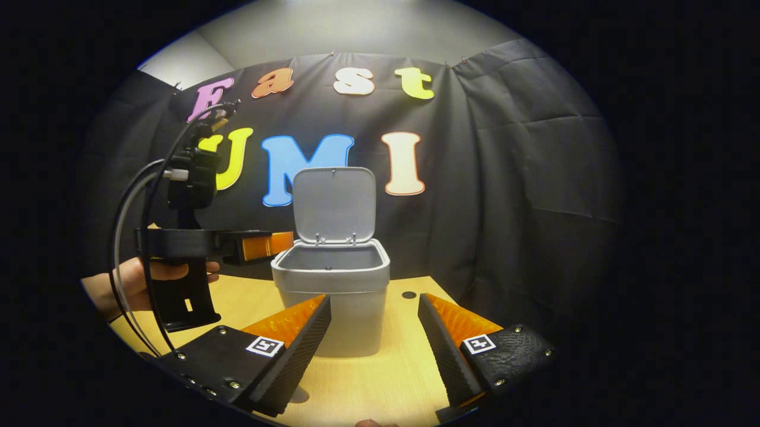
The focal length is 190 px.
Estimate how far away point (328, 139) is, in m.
0.637
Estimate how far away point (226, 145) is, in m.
0.542
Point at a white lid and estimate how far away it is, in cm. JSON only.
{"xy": [333, 190], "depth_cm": 42.0}
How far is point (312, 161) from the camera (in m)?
0.635
